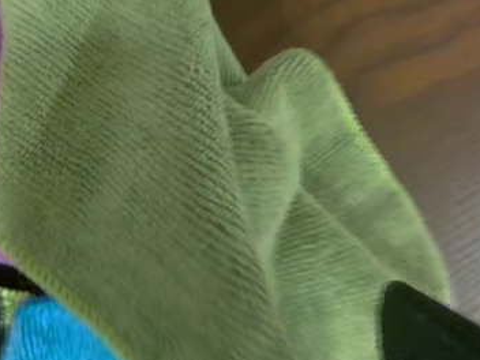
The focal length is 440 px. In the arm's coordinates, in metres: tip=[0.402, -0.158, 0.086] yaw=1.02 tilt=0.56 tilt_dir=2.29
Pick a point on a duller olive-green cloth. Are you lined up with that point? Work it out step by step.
Duller olive-green cloth: at (160, 171)
Where the gripper would land: (176, 307)
Error right in the picture ~ -0.005 m
Error up in the picture ~ 0.032 m
Picture right, in the arm's axes = (cos(yaw), sin(yaw)) = (cos(1.02), sin(1.02)) = (0.523, 0.852)
Picture up, in the arm's axes = (-sin(yaw), cos(yaw)) = (-0.852, 0.523)
Move = error right * picture right + error up * picture up = -0.005 * (0.523, 0.852) + 0.032 * (-0.852, 0.523) = (-0.030, 0.012) m
New position = tip + move = (0.402, -0.158) + (-0.030, 0.012) = (0.372, -0.146) m
Length of the move = sqrt((-0.030)**2 + 0.012**2) = 0.032 m
Lined up (within 0.02 m)? 0.032 >= 0.02, so no
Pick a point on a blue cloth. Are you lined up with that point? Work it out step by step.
Blue cloth: at (66, 355)
Where the gripper would land: (176, 307)
Error right in the picture ~ -0.027 m
Error up in the picture ~ -0.021 m
Picture right, in the arm's axes = (cos(yaw), sin(yaw)) = (cos(1.02), sin(1.02)) = (0.523, 0.852)
Picture up, in the arm's axes = (-sin(yaw), cos(yaw)) = (-0.852, 0.523)
Move = error right * picture right + error up * picture up = -0.027 * (0.523, 0.852) + (-0.021) * (-0.852, 0.523) = (0.004, -0.034) m
New position = tip + move = (0.402, -0.158) + (0.004, -0.034) = (0.406, -0.192) m
Length of the move = sqrt(0.004**2 + (-0.034)**2) = 0.034 m
Lined up (within 0.02 m)? 0.034 >= 0.02, so no
